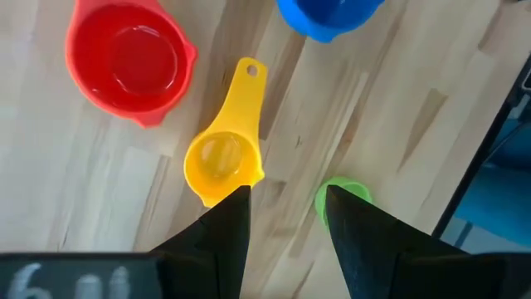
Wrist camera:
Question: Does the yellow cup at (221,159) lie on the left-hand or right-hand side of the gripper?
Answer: Left.

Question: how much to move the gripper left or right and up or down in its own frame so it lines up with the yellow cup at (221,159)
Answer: 59 mm left, 51 mm down.

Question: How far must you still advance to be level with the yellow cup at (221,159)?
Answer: 170 mm.

